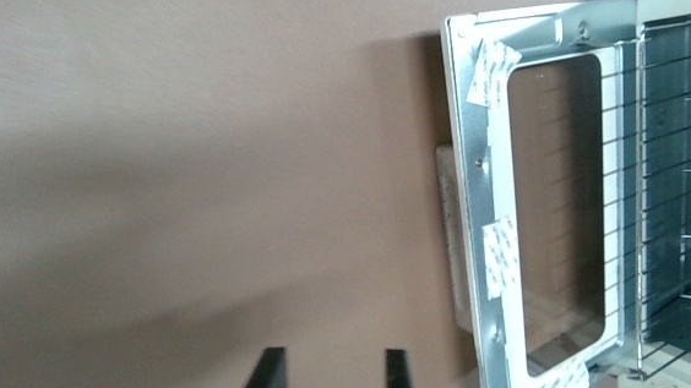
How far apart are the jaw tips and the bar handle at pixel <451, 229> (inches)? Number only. 7.2
